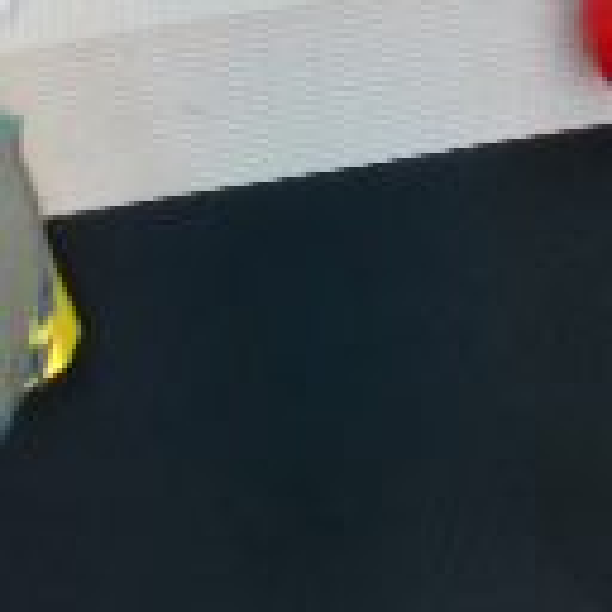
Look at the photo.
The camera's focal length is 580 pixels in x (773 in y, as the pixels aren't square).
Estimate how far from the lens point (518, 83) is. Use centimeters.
20.4 cm

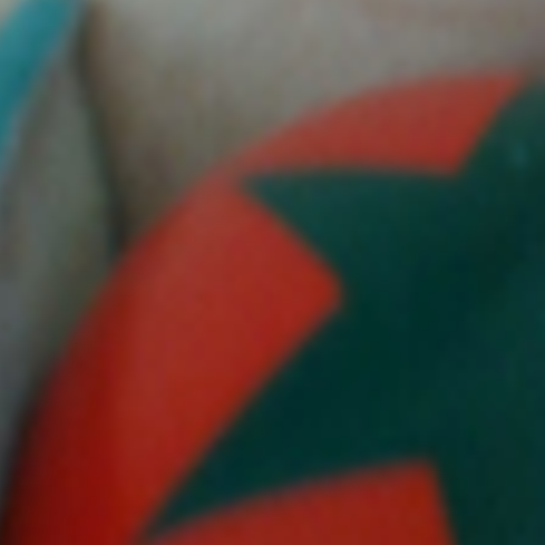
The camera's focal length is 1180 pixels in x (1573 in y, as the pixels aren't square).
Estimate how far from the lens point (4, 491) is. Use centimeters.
6.6 cm

